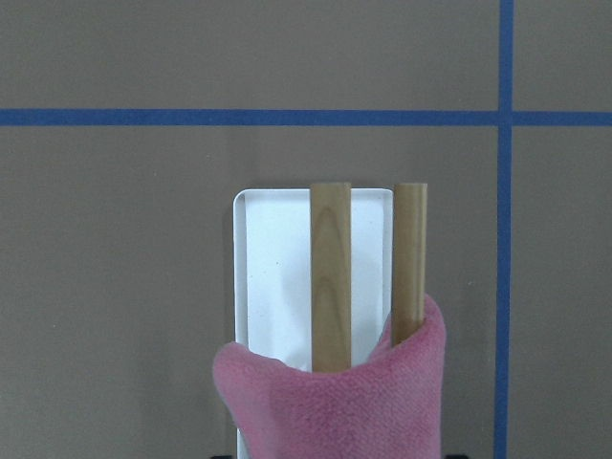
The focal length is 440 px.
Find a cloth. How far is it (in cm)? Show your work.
Location: (300, 420)
Endpoints: (214, 377), (441, 377)
Size in pixels = 441 − 214 = 227 px
Actual size ≈ 8.5 cm
Distance from the camera = focal length × actual size / size in pixels = 440 × 8.5 / 227 = 16.5 cm
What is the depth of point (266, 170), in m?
0.285
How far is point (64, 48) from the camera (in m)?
0.263
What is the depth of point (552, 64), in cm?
30.7
